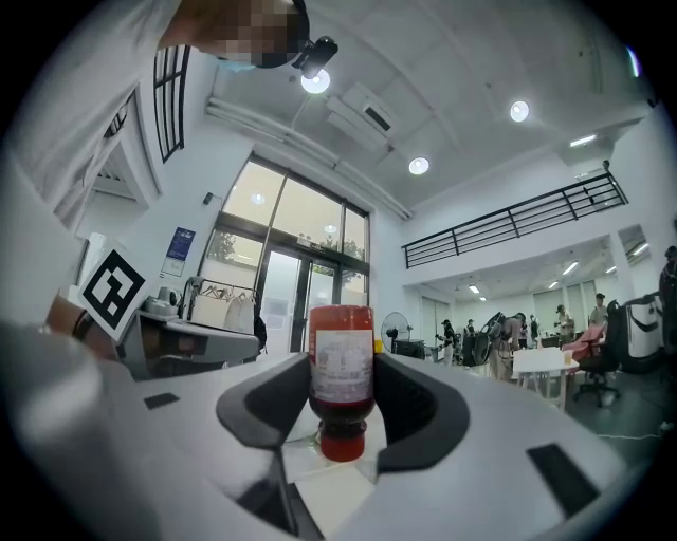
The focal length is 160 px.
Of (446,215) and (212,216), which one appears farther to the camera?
(446,215)

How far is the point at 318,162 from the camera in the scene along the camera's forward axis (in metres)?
3.38

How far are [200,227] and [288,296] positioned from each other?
71.20 inches

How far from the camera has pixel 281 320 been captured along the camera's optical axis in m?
2.60

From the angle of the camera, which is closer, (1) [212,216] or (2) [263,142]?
(1) [212,216]

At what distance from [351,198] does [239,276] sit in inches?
134.94

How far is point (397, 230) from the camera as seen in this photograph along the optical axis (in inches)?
193.94

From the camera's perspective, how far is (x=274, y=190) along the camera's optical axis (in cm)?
298.1

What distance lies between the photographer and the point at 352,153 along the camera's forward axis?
12.912ft

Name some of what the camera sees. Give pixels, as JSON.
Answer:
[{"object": "white label", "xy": [341, 365]}]

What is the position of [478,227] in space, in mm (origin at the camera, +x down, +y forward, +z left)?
(-1158, 3139, -3355)

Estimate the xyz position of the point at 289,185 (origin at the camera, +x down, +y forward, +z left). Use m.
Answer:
(-2.026, 3.246, 1.198)

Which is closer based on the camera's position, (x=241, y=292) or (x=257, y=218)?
(x=241, y=292)

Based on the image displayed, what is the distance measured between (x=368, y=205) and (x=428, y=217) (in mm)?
1926

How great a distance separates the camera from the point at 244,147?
8.021ft

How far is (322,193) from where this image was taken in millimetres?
3795

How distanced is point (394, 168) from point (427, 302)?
475.9 centimetres

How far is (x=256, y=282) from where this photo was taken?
2434 mm
